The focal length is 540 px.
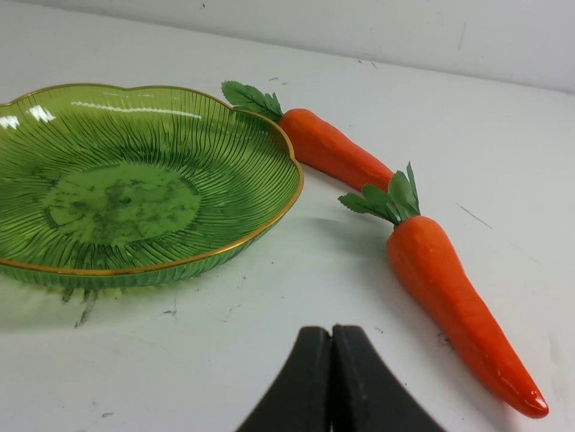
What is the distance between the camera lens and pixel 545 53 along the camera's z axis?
2.292 ft

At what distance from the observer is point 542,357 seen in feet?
1.039

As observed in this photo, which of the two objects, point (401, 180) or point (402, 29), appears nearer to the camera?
point (401, 180)

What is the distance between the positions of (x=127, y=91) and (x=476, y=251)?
0.310 metres

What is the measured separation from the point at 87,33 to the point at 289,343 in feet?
1.808

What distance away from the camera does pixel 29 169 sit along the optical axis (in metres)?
0.408

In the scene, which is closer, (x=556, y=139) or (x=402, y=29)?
(x=556, y=139)

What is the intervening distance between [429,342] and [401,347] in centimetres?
1.9

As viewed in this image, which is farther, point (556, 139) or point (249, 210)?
point (556, 139)

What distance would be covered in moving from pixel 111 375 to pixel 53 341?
41 millimetres

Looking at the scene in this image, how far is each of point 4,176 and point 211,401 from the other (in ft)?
0.770

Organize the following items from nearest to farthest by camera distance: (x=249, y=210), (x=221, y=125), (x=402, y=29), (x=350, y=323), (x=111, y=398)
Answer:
(x=111, y=398), (x=350, y=323), (x=249, y=210), (x=221, y=125), (x=402, y=29)

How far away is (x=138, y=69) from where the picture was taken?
615 mm

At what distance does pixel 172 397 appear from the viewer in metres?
0.270

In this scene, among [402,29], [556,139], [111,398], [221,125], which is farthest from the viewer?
[402,29]

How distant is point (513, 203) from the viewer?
46.4 centimetres

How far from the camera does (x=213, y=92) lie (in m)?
0.587

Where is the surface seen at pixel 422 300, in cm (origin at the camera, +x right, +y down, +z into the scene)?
(8.3, 5.2, 32.8)

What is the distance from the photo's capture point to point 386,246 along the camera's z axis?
0.392 meters

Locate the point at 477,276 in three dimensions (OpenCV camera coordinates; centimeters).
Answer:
(13.3, 4.2, 37.5)

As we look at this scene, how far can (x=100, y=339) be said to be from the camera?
0.296 m

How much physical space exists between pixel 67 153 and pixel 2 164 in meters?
0.048

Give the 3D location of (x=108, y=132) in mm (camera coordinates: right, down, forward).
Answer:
(-145, -68, 453)
